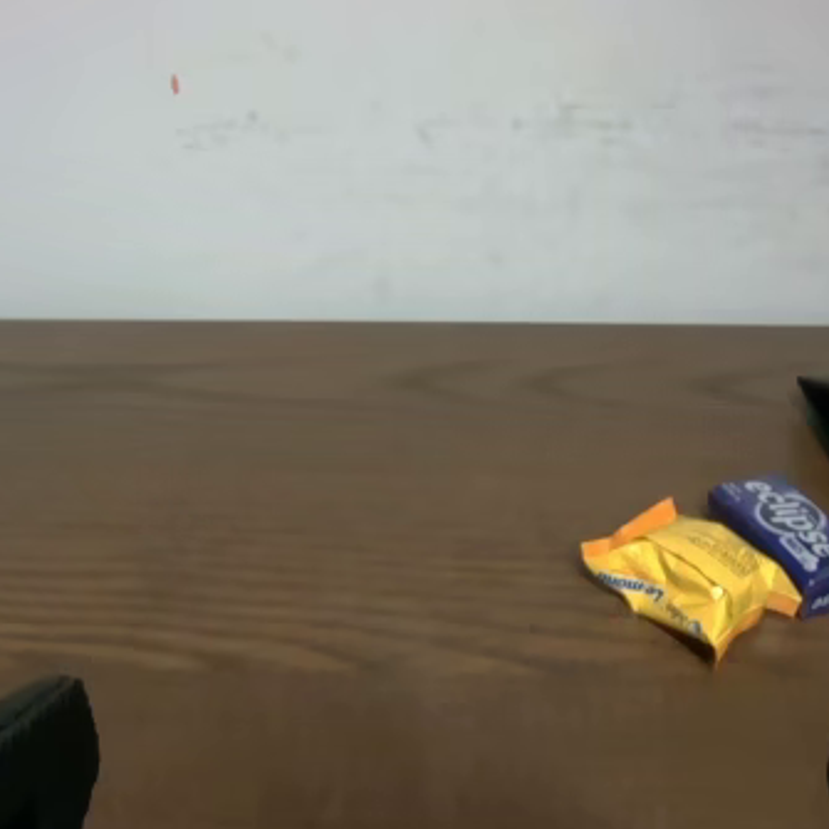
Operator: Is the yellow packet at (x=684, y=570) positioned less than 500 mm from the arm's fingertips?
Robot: yes
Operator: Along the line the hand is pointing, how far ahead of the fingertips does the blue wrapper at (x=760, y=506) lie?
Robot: 24.9 cm
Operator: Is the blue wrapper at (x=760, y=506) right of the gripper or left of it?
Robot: right
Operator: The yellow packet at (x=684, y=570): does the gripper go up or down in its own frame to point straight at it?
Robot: down
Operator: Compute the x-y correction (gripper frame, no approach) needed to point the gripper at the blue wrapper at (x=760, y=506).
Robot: right by 14.1 cm / down by 12.0 cm
